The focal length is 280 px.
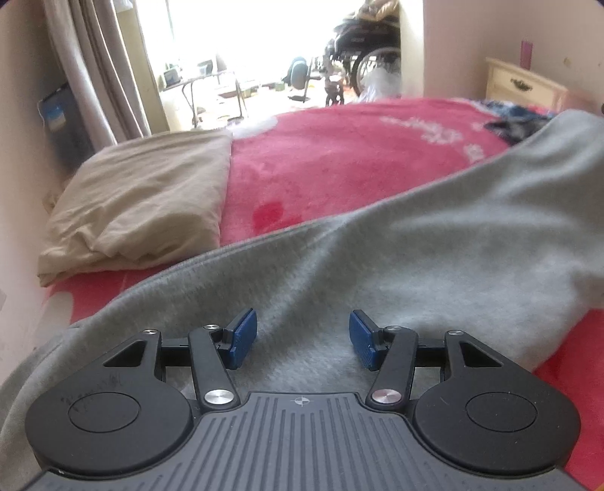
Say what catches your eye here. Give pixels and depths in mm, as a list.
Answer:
- red blanket [340,159]: 335 mm
- folded beige cloth [140,204]: 249 mm
- grey sweatshirt [396,242]: 199 mm

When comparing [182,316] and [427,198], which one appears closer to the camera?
[182,316]

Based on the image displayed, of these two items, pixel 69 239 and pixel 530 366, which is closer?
pixel 530 366

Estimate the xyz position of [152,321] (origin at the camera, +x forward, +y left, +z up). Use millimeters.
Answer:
(149, 90, -41)

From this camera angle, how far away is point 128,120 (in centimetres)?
105.0

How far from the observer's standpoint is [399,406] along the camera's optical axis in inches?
2.36

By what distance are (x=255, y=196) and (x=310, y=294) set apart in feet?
0.54

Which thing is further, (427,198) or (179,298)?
(427,198)

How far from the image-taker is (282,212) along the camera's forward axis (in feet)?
0.90

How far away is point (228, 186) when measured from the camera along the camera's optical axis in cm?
31.1

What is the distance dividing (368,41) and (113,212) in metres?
1.98

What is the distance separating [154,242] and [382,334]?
0.20 metres

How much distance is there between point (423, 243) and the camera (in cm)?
19.6

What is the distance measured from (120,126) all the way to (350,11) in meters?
1.67

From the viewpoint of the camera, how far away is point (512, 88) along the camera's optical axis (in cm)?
101.1

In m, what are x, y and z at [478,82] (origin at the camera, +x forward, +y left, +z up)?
(1.242, -1.032, 1.007)

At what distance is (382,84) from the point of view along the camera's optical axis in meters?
1.54

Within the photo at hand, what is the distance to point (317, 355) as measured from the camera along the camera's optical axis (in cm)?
13.9
